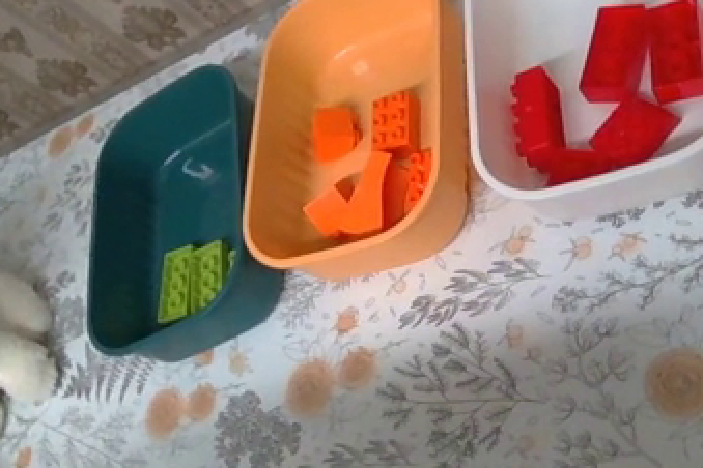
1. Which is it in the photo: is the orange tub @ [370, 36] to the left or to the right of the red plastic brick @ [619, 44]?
left
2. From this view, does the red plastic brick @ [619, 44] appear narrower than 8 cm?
yep
